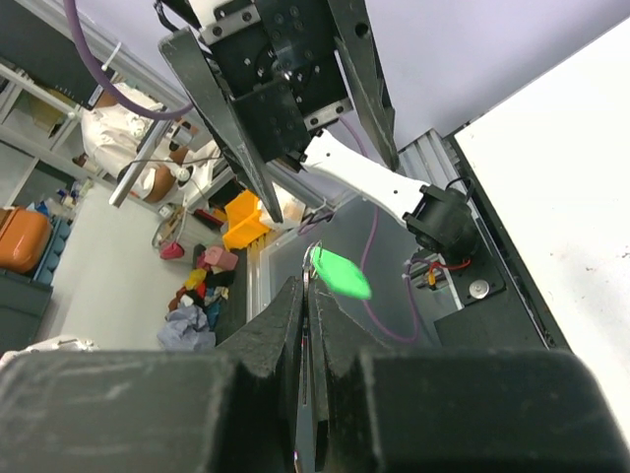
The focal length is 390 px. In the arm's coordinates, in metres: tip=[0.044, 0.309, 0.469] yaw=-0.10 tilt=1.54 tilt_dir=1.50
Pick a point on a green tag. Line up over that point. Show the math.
Green tag: pixel (338, 271)
Going straight down, the gripper lands at: (594, 444)
Gap right in the image ~ 0.003 m
Gap up in the image ~ 0.013 m
Image right, in the arm's axes = (cos(yaw), sin(yaw)) = (cos(-0.10), sin(-0.10)) = (0.995, -0.100)
Image up, in the arm's axes = (-sin(yaw), cos(yaw)) = (0.100, 0.995)
Move = gap right * image right + gap up * image up = 0.003 * (0.995, -0.100) + 0.013 * (0.100, 0.995) = (0.004, 0.013) m
New position = tip + move = (0.044, 0.309) + (0.004, 0.013) = (0.048, 0.322) m
Distance to move = sqrt(0.004**2 + 0.013**2) = 0.014 m
Lined up to begin with (within 0.02 m)? 0.014 < 0.02, so yes
